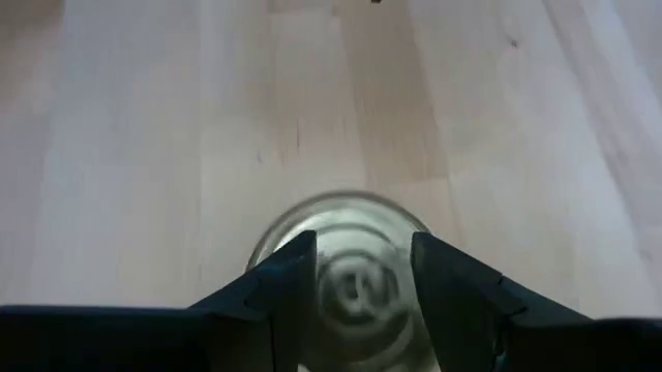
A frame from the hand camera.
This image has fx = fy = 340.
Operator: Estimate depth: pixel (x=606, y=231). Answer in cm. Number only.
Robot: 17.6
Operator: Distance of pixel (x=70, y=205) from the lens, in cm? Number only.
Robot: 18.0
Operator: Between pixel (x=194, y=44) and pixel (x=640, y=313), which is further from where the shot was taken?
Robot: pixel (x=194, y=44)
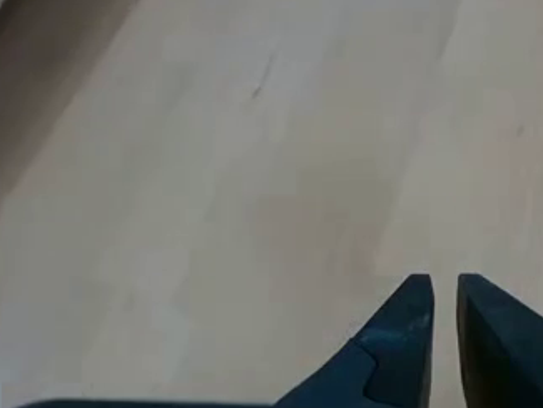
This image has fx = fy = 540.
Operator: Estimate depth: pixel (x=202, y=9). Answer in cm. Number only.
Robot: 24.7
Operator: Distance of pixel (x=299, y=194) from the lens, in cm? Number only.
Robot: 19.4
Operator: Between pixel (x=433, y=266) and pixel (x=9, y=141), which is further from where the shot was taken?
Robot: pixel (x=9, y=141)
